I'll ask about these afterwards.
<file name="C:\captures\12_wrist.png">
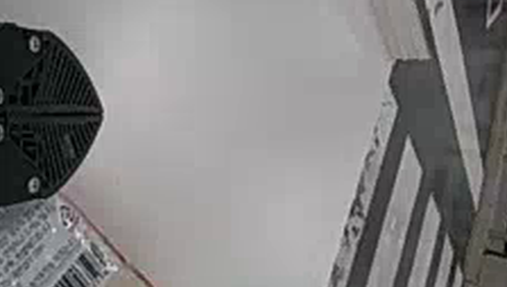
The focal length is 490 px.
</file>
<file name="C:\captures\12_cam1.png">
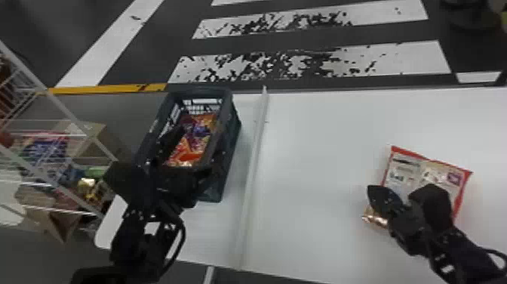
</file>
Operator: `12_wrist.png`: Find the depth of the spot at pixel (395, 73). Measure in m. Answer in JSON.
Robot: {"result_m": 2.95}
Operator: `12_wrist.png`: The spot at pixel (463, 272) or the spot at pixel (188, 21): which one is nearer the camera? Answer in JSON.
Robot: {"result": "spot at pixel (188, 21)"}
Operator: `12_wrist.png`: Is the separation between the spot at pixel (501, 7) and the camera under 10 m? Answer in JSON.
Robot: {"result": true}
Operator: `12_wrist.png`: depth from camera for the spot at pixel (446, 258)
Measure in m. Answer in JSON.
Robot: {"result_m": 4.89}
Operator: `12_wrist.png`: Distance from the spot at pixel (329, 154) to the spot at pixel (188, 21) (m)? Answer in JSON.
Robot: {"result_m": 0.23}
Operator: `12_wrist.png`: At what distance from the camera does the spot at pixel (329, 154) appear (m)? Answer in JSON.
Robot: {"result_m": 0.48}
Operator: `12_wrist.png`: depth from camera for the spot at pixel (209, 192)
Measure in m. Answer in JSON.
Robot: {"result_m": 0.33}
